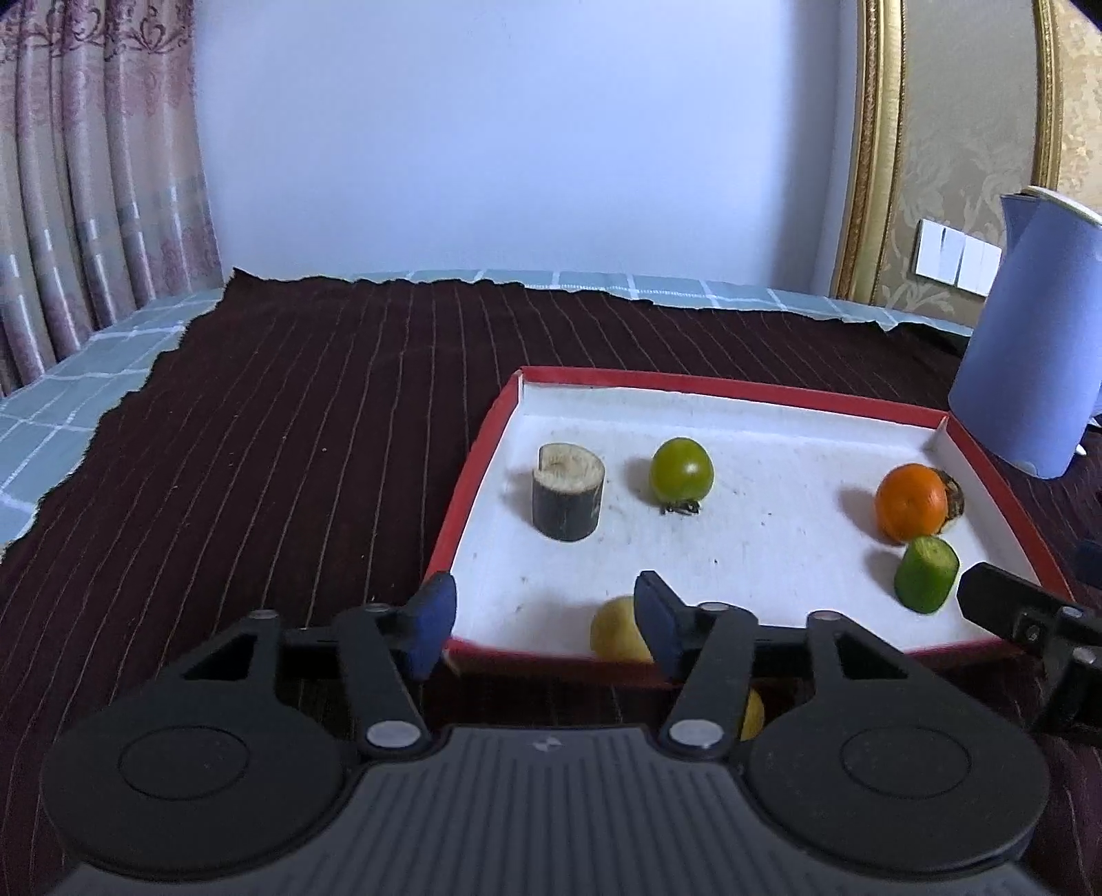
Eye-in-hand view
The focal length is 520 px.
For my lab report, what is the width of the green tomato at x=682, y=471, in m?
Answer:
~0.034 metres.
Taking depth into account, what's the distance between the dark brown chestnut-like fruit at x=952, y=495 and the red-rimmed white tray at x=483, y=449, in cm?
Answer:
~27.1 centimetres.
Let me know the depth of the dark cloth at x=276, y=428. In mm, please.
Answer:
~320 millimetres.
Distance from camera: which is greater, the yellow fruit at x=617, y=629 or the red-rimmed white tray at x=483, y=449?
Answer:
The red-rimmed white tray.
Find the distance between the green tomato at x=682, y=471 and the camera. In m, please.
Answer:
~0.249 metres.
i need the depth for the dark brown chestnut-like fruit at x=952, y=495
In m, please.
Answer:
~0.232 metres.
